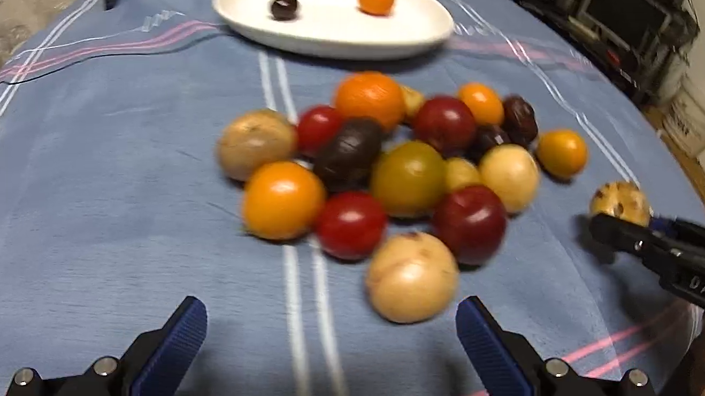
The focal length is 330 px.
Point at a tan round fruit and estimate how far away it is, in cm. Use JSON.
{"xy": [411, 279], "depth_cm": 12.6}
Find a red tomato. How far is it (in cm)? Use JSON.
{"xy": [352, 221], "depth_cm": 14.2}
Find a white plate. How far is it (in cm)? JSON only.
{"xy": [331, 28], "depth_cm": 30.3}
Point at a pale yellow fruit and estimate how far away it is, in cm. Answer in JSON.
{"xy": [462, 173], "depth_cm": 17.1}
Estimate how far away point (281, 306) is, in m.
0.139
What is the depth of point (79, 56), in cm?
25.3
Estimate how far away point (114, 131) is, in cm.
19.6
